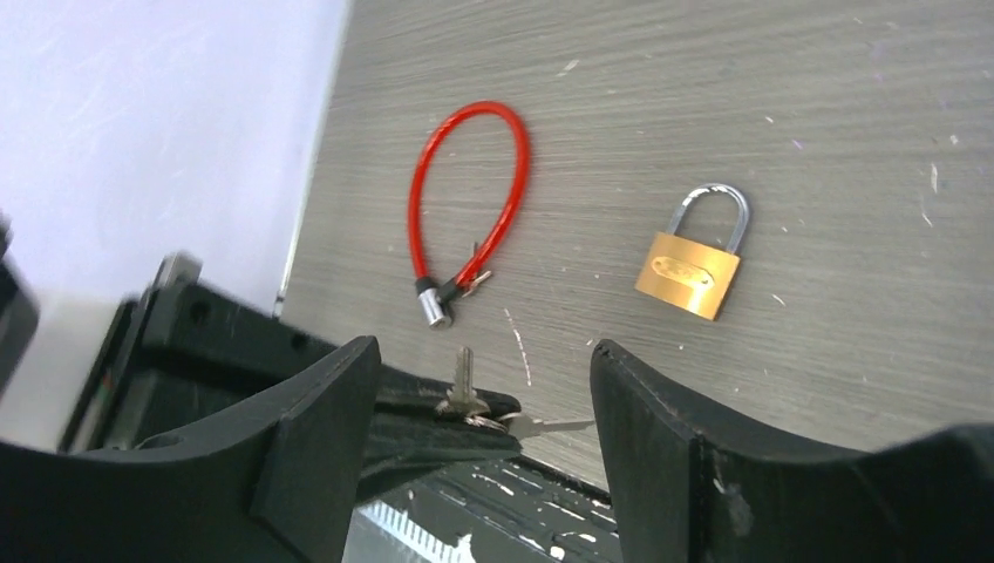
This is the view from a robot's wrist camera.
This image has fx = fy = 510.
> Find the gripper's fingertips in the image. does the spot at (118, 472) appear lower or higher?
Lower
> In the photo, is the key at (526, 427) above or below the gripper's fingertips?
Below
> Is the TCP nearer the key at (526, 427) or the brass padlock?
The key
